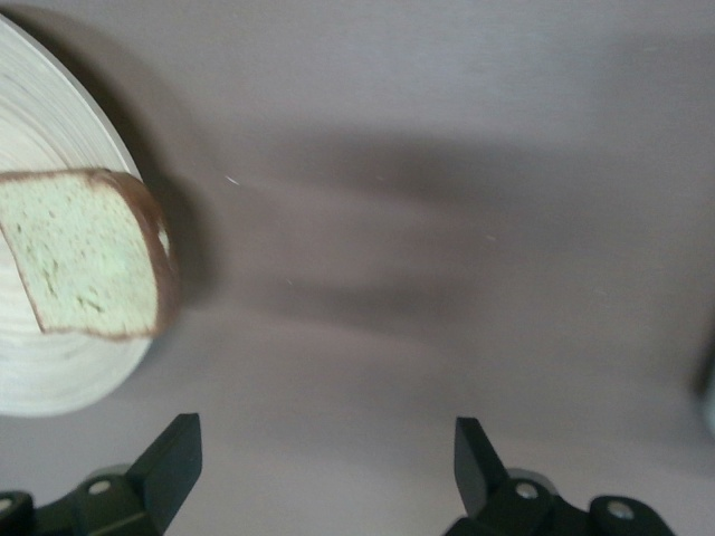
Q: How far from the tips of my gripper is the bread?
A: 20.8 centimeters
Q: Am I, at my fingertips, closer than 10 centimeters to the plate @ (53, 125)? (Y/N)
A: N
